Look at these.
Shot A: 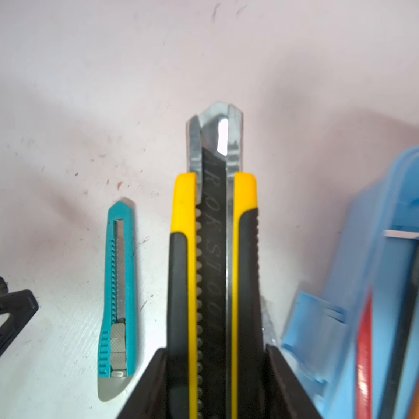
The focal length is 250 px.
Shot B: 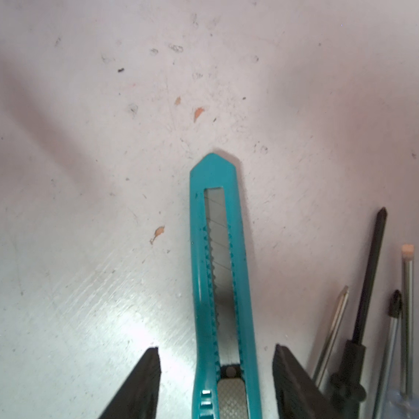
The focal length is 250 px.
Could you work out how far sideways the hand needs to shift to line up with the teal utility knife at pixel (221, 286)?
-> 0.5 centimeters to the right
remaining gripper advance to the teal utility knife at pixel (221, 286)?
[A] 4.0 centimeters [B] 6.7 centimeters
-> [A]
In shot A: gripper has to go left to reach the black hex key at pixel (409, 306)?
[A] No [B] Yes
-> [A]
